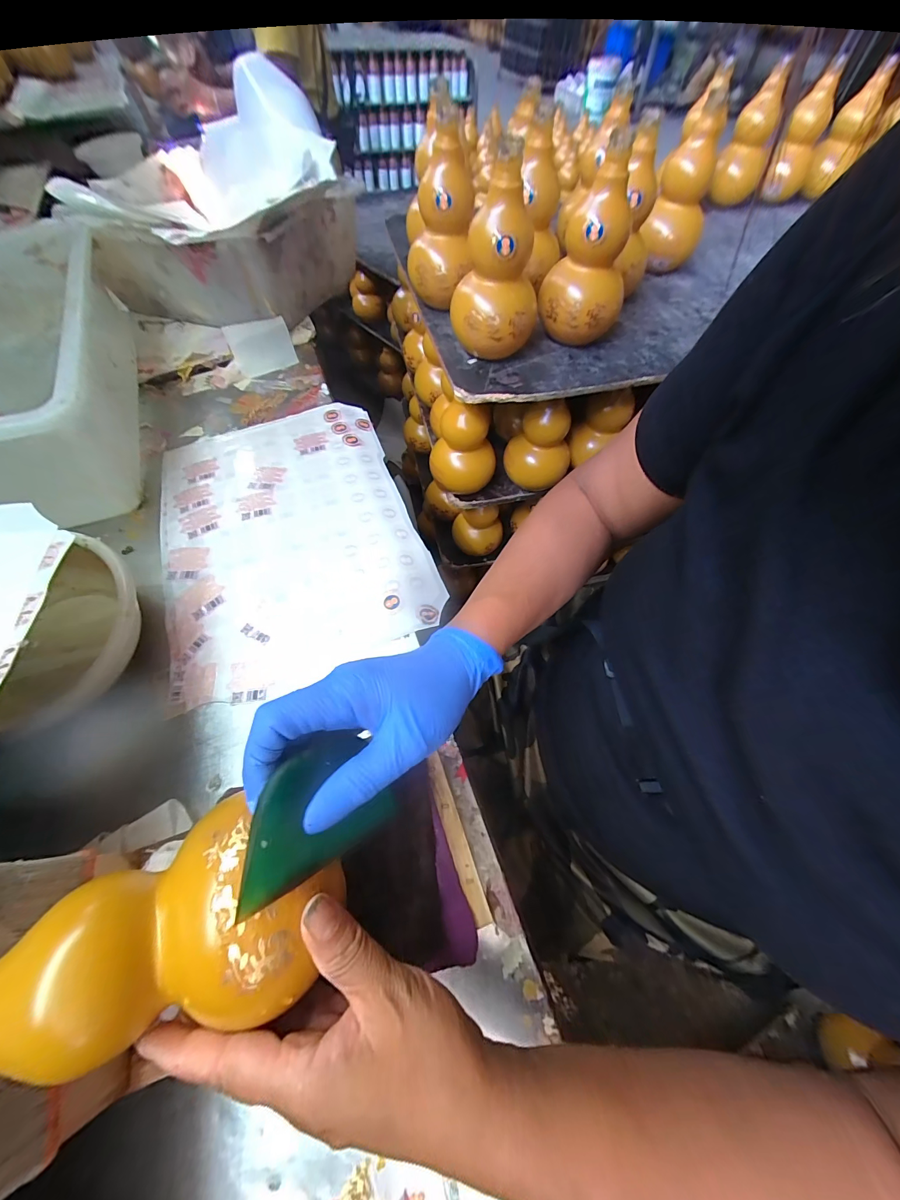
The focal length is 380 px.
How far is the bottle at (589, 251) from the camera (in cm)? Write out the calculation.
Opposite edges: (628, 130), (556, 343)
True size ≈ 26.2 cm
Apparent size = √((628 - 556)² + (343 - 130)²) = 225 px
Distance from the camera = focal length · true size / apparent size = 380 · 26.2 / 225 = 44.2 cm
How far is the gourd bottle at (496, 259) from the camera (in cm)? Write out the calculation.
Opposite edges: (501, 138), (513, 355)
True size ≈ 24.4 cm
Apparent size = √((513 - 501)² + (355 - 138)²) = 217 px
Distance from the camera = focal length · true size / apparent size = 380 · 24.4 / 217 = 42.7 cm
